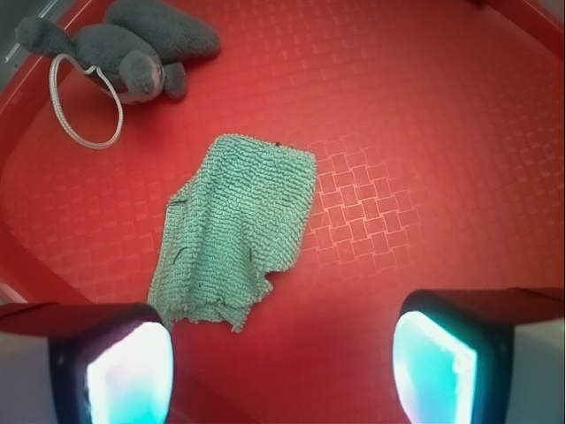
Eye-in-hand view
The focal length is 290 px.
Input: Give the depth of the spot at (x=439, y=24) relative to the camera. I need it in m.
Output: 0.16m
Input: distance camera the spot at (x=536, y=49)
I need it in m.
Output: 0.16m
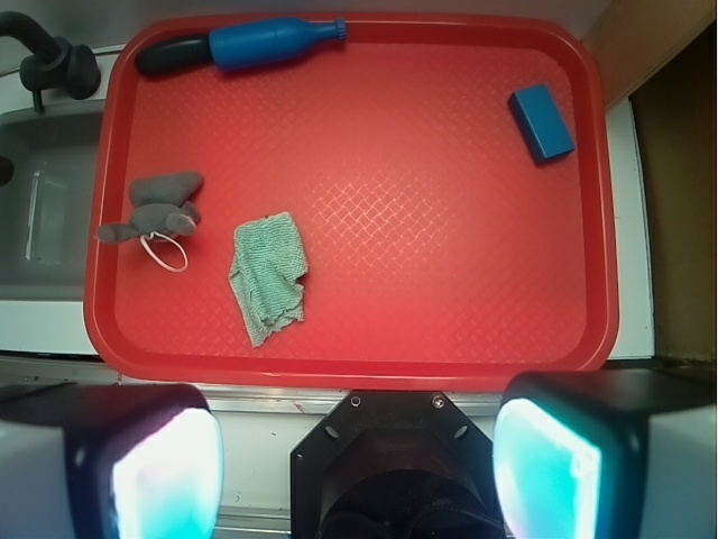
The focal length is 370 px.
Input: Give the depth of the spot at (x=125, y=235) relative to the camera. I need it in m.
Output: 0.25m
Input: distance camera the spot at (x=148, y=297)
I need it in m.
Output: 0.30m
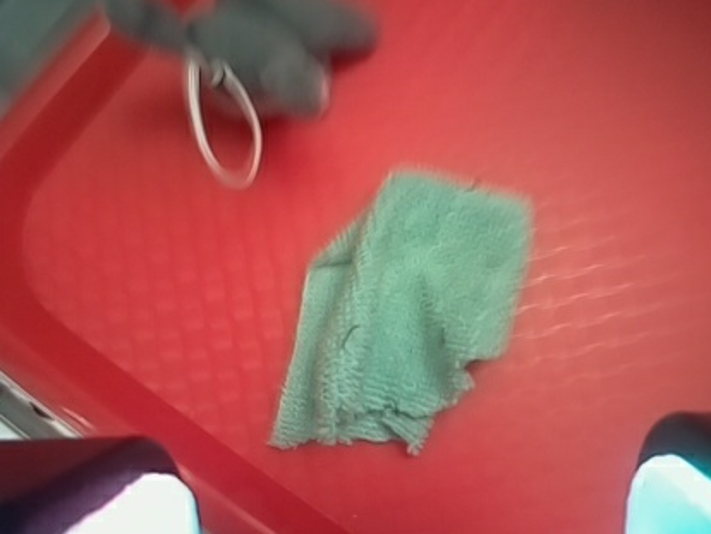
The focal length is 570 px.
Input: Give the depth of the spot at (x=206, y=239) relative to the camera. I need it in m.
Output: 0.20m
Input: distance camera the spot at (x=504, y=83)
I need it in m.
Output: 0.20m
